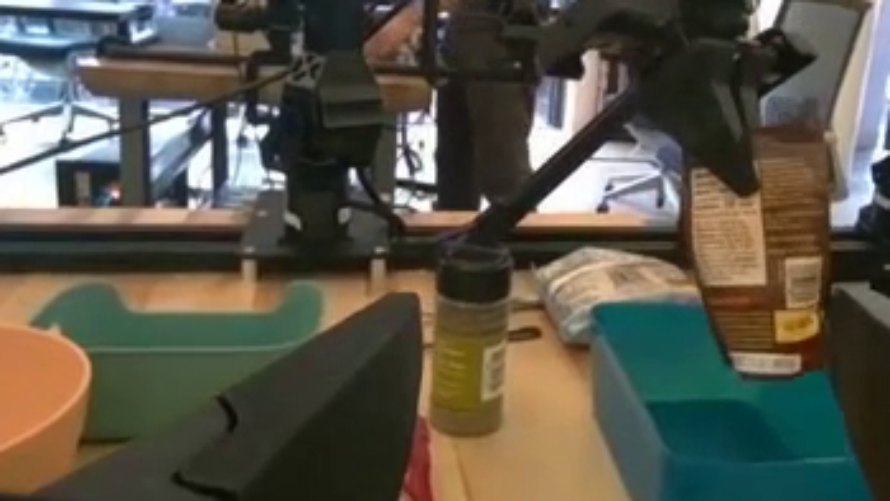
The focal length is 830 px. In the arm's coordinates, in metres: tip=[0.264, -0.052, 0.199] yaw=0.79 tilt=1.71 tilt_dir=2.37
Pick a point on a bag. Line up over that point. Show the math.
Bag: pixel (756, 250)
Where the gripper would land: below the picture
Offset right in the picture ≈ 0.091 m
Offset up in the picture ≈ 0.296 m
Picture right, in the arm's axes = (cos(yaw), sin(yaw)) = (cos(0.79), sin(0.79)) = (0.704, 0.710)
Picture up, in the arm's axes = (-sin(yaw), cos(yaw)) = (-0.710, 0.704)
Move = offset right × picture right + offset up × picture up = 0.091 × (0.704, 0.710) + 0.296 × (-0.710, 0.704) = (-0.146, 0.273) m
Target = tip + move = (0.264, -0.052) + (-0.146, 0.273) = (0.118, 0.221) m
Distance to move = √((-0.146)² + 0.273²) = 0.310 m
Lined up already (within 0.02 m)? 0.310 ≥ 0.02, so no
